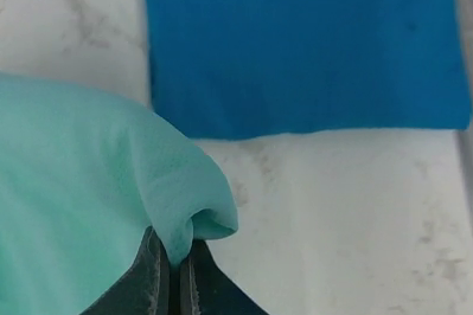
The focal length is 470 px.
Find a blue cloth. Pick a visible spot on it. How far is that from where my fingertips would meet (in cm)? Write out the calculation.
Where the fingertips would meet: pixel (176, 240), depth: about 14.9 cm
Blue cloth: pixel (301, 11), depth: about 32.9 cm
Forward = object depth - fingertip depth = 32.9 - 14.9 = 18.0 cm
Right of the fingertips: about 8.7 cm
Down from the fingertips: about -13.8 cm
Straight-line distance = sqrt(forward^2 + right^2 + down^2) = sqrt(18.0^2 + 8.7^2 + (-13.8)^2) = 24.3 cm
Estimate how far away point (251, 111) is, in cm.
31.5
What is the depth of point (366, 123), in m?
0.329
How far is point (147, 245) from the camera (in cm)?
12.5
